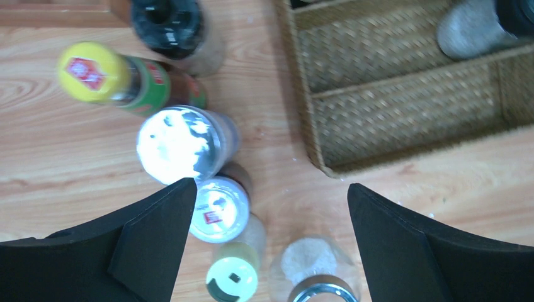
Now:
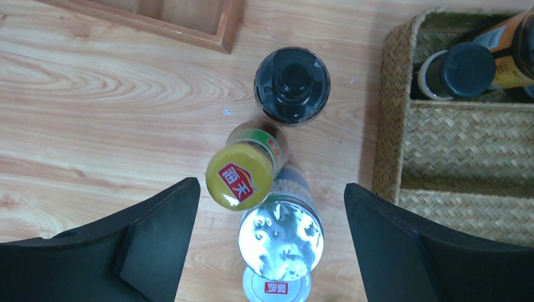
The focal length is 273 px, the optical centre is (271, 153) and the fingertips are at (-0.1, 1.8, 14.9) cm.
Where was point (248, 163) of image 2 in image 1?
[94, 53]
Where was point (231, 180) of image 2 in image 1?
[80, 73]
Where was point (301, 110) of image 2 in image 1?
[176, 32]
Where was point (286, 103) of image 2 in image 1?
[158, 29]
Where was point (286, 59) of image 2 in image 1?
out of view
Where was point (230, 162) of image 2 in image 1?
[74, 56]
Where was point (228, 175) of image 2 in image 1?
[76, 69]
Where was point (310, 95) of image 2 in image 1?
[180, 19]
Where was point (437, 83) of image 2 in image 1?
out of view
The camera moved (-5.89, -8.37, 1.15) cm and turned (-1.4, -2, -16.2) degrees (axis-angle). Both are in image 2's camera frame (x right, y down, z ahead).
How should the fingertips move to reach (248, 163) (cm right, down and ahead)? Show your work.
Match in image 1: (94, 53)
Lens distortion: small
Corrected for the turn = (94, 53) rotated by (1.4, 2, 16.2) degrees = (140, 4)
Parallax in y = 4 − 163 = -159 px
Pixels from centre = 4 − 153 = -149 px
Depth = (focal length × move down − pixels from centre × move ahead) / parallax = (273 × (-8.37) − (-149) × 1.15) / (-159) = (-2285.01 − (-171.35)) / (-159) = -2113.66 / (-159) = 13.3 cm
Right of the camera = (x − centre x) × depth / focal length = (248 − 271) × 13.3 / 273 = -1.1 cm
Down from the camera = (y − centre y) × depth / focal length = (163 − 153) × 13.3 / 273 = 0.5 cm
From the fingertips = (right, down, depth) − fingertips = (-1.1, 0.5, 13.3) − (-0.1, 1.8, 14.9) = (-1.0, -1.3, -1.6) cm
Between the fingers? no
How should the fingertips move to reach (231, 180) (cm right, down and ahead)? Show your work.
Match in image 1: (80, 73)
Lens distortion: small
Corrected for the turn = (80, 73) rotated by (1.4, 2, 16.2) degrees = (122, 19)
Parallax in y = 19 − 180 = -161 px
Pixels from centre = 19 − 153 = -134 px
Depth = (focal length × move down − pixels from centre × move ahead) / parallax = (273 × (-8.37) − (-134) × 1.15) / (-161) = (-2285.01 − (-154.1)) / (-161) = -2130.91 / (-161) = 13.2 cm
Right of the camera = (x − centre x) × depth / focal length = (231 − 271) × 13.2 / 273 = -1.9 cm
Down from the camera = (y − centre y) × depth / focal length = (180 − 153) × 13.2 / 273 = 1.3 cm
From the fingertips = (right, down, depth) − fingertips = (-1.9, 1.3, 13.2) − (-0.1, 1.8, 14.9) = (-1.8, -0.5, -1.7) cm
Between the fingers? maybe
